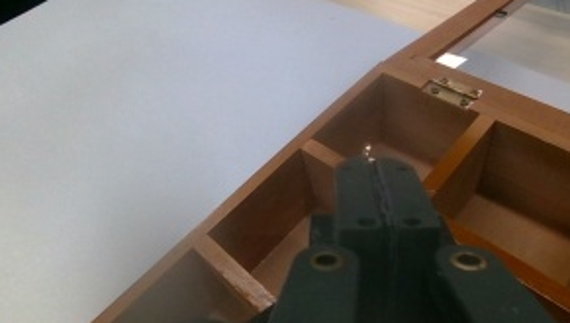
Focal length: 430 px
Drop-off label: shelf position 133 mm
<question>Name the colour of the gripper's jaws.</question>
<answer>Dark grey or black.</answer>
<question>Give the depth of the spot at pixel (155,10) relative to the camera.</question>
<answer>41.9 cm</answer>
<question>Find the distance between the spot at pixel (496,302) and the spot at pixel (155,10).</question>
<answer>42.4 cm</answer>
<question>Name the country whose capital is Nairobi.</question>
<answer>Nairobi is the capital of Kenya.</answer>
<question>i need the depth for the spot at pixel (541,276)</question>
<answer>13.4 cm</answer>
<question>How far into the scene is the hinge at (451,89), counting from the camera?</question>
<answer>19.9 cm</answer>
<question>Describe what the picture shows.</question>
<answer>A dark gripper is held over an open wooden box with several compartments and a metal hinge, resting on a pale surface.</answer>
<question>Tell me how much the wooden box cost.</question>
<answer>I can't tell the box's price from the photo.</answer>
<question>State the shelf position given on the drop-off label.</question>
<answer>The shelf position is 133 mm.</answer>
